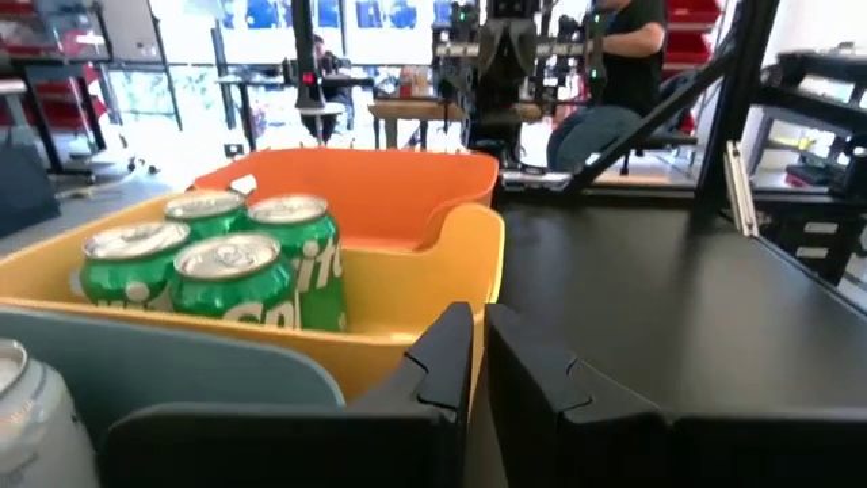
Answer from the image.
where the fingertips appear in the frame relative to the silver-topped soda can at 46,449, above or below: Above.
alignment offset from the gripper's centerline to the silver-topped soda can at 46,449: Left: 0.146 m, down: 0.062 m.
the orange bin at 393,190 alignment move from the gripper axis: Left: 0.065 m, down: 0.063 m.
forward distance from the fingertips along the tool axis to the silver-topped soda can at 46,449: 0.021 m.
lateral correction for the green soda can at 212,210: Left.
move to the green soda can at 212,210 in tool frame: Left: 0.166 m, down: 0.024 m, forward: 0.194 m.
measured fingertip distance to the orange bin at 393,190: 0.441 m.
